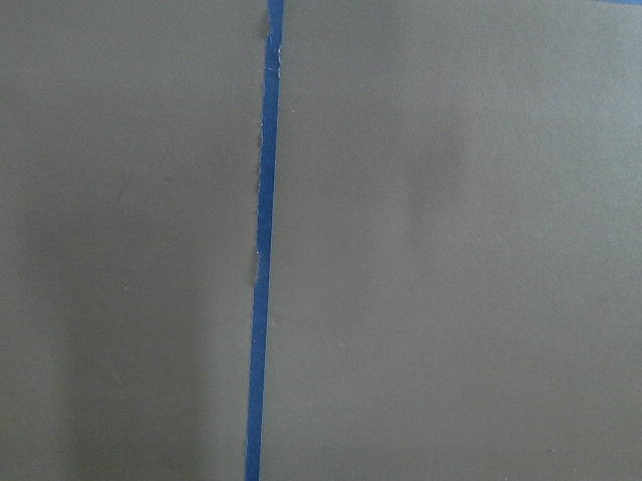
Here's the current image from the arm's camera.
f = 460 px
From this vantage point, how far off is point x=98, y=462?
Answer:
approximately 0.312 meters
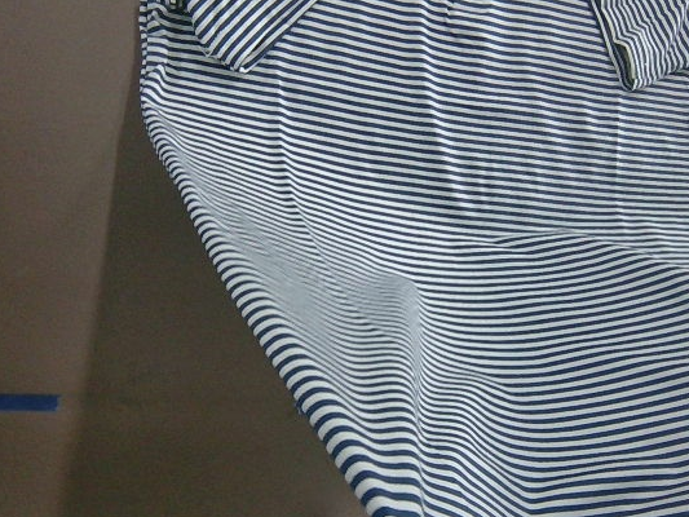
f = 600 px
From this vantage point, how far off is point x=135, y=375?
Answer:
approximately 0.378 meters
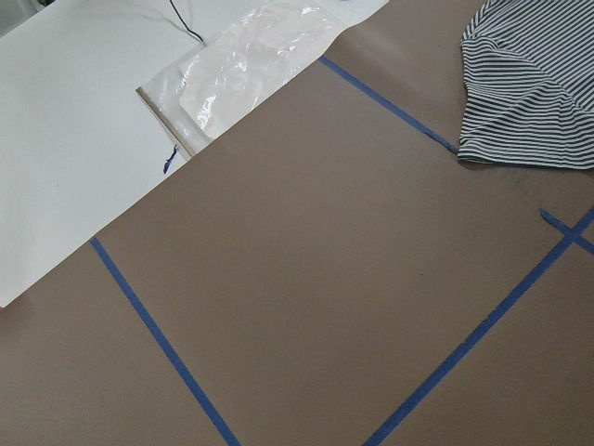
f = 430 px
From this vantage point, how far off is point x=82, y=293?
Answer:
approximately 0.529 meters
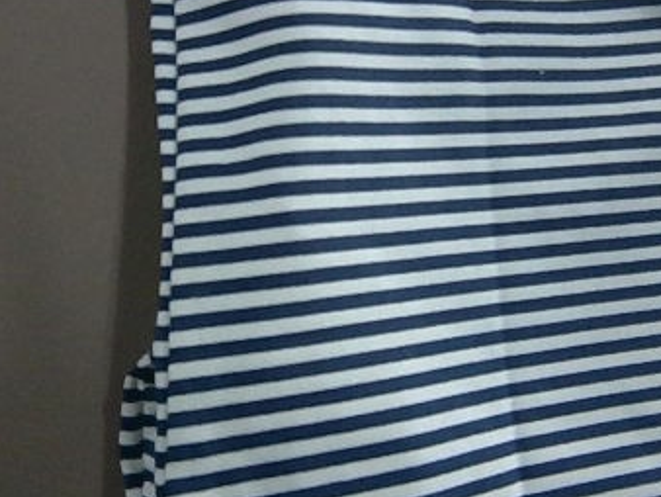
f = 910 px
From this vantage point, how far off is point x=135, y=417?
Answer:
approximately 0.199 meters
